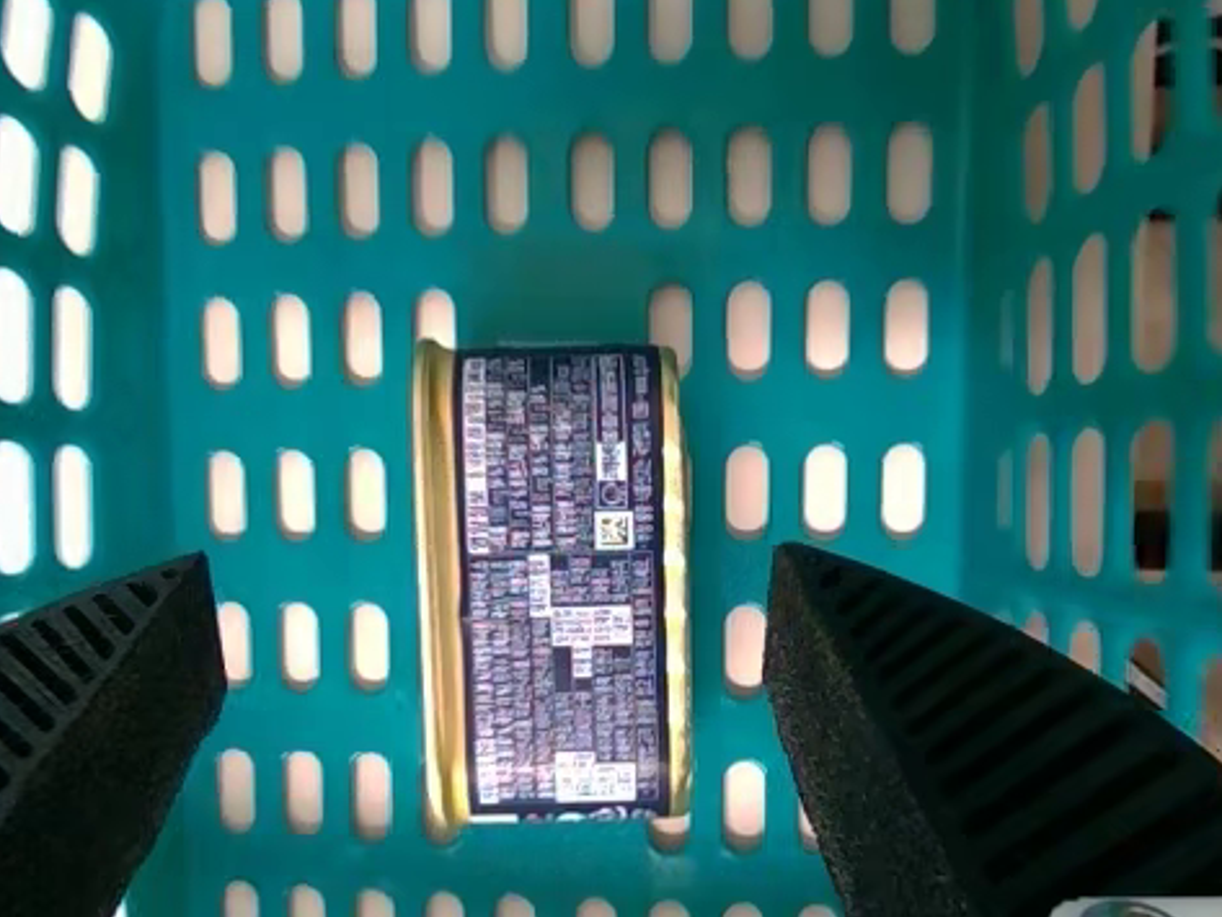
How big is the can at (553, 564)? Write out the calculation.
Real size ≈ 9.0 cm
Edges: (547, 346), (560, 816)
Size in the image = sqrt((560 - 547)^2 + (816 - 346)^2) = 470 px
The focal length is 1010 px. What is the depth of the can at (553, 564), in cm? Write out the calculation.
Depth = focal length * real size / size in the image = 1010 * 9.0 / 470 = 19.3 cm
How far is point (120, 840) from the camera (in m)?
0.11
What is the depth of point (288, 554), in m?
0.25
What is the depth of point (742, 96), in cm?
23.2
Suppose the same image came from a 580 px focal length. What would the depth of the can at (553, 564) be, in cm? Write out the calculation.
Depth = focal length * real size / size in the image = 580 * 9.0 / 470 = 11.1 cm
